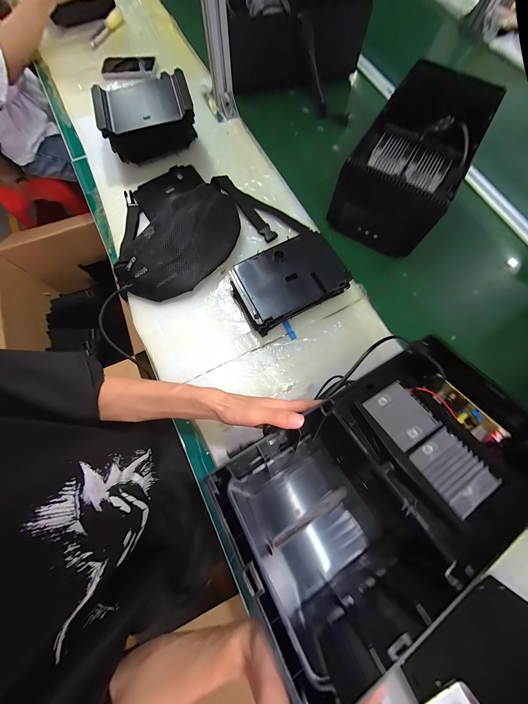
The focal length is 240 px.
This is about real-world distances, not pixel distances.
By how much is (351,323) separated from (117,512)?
46.5 cm

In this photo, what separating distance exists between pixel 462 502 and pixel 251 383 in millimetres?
312

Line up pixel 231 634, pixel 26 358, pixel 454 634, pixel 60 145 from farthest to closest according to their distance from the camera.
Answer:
pixel 60 145 > pixel 454 634 > pixel 26 358 > pixel 231 634

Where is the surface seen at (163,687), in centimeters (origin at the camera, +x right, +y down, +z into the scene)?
(-10.2, 34.1, 24.2)

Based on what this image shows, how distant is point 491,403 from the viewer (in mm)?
344

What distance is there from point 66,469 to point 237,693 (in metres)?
0.786

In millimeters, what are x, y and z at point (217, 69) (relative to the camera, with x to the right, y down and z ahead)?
(-107, -658, 553)

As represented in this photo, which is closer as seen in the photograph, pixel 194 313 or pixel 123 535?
pixel 123 535

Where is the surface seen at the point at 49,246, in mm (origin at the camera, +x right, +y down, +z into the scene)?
(-865, -426, 958)

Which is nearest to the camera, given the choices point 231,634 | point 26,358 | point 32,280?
point 231,634

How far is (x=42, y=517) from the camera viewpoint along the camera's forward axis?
20.3cm

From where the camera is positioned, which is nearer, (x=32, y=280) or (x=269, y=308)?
(x=269, y=308)

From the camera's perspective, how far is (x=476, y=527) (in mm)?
228

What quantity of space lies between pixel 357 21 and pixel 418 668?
4.035 ft

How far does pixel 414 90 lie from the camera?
0.458 meters

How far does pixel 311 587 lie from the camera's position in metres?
0.290

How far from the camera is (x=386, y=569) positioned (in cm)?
29.1

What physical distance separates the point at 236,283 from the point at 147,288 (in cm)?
18.0

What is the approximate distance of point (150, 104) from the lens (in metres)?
0.476

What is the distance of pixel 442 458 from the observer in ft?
0.883

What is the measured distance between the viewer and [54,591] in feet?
0.615

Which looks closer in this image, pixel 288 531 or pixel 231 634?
pixel 231 634

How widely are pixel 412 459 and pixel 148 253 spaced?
515mm
